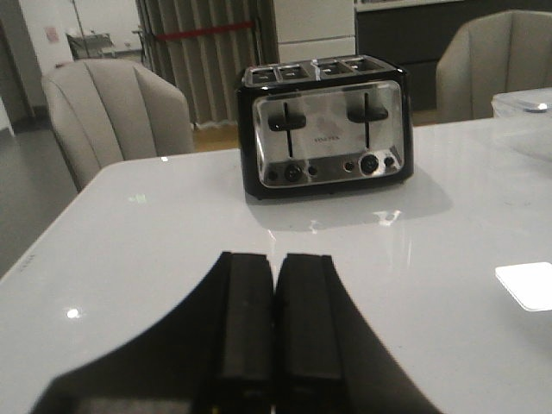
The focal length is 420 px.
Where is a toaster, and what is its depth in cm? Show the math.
Position in the image: (324, 124)
Edges: (239, 133), (409, 118)
Span in the image = √((409 - 239)² + (133 - 118)²) = 171 px
Actual span ≈ 24.5 cm
Distance from the camera = focal length × actual span / span in the image = 420 × 24.5 / 171 = 60.2 cm
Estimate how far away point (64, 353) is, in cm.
39.6
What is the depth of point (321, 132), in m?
0.612
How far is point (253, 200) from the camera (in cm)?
67.0
